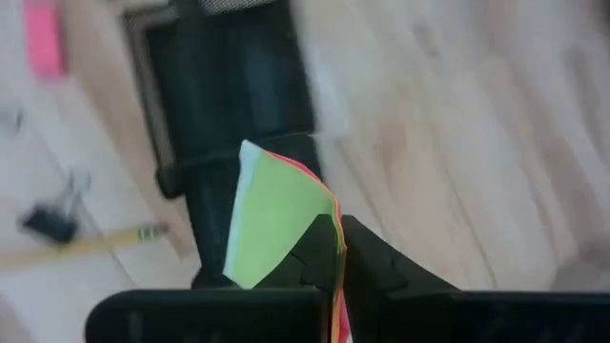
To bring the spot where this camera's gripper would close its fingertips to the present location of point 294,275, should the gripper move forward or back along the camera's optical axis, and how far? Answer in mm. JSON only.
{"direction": "back", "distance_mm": 46}

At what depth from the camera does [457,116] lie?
245 millimetres

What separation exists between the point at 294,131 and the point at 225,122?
5.1 centimetres

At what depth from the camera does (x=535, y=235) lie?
262 millimetres

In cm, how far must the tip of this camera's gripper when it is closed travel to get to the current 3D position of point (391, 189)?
15.2

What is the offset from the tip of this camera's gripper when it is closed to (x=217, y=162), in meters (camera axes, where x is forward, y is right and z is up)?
(0.113, -0.074, 0.026)

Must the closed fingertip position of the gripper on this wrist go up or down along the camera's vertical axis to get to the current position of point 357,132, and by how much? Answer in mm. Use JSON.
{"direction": "up", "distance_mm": 50}

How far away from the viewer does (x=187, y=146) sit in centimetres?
23.2

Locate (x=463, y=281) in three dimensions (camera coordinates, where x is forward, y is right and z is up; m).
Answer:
(0.264, 0.136, -0.093)

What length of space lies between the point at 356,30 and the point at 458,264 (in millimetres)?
209

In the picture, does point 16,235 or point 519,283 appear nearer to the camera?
point 16,235

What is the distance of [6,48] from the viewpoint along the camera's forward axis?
22.1cm

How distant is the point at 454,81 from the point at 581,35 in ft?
0.35

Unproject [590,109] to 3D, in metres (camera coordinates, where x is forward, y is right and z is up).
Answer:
(0.250, 0.233, 0.053)

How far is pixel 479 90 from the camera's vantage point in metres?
0.24

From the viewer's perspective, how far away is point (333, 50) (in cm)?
23.4

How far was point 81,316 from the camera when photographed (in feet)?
0.81

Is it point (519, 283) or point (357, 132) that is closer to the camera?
point (357, 132)

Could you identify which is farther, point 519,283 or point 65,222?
point 519,283

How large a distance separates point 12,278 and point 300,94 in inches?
10.49

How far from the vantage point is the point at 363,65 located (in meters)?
0.24

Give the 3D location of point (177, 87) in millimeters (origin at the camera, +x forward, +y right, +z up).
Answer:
(224, -93, 63)

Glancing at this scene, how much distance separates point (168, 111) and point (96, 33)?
2.99 inches

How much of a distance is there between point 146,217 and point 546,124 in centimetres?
33.1

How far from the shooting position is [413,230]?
0.837 feet
